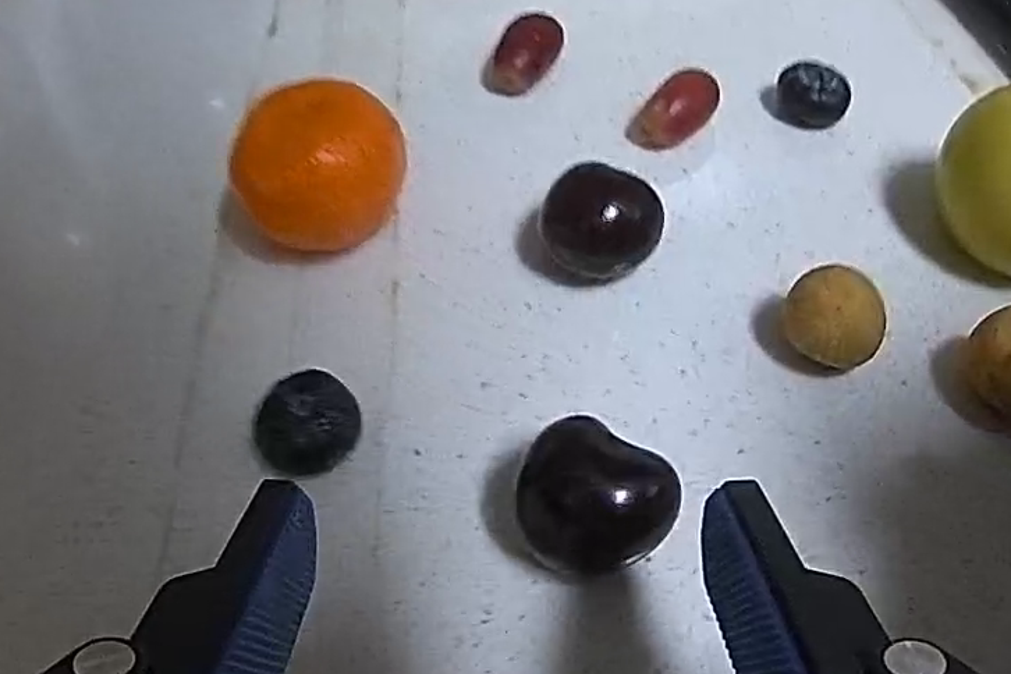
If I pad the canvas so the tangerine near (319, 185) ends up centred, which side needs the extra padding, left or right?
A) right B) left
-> B)
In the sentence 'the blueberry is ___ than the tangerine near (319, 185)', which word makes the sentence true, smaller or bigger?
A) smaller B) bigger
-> A)
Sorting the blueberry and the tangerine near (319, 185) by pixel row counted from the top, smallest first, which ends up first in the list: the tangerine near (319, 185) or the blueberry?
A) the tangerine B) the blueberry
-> A)
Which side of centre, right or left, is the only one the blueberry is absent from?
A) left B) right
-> B)
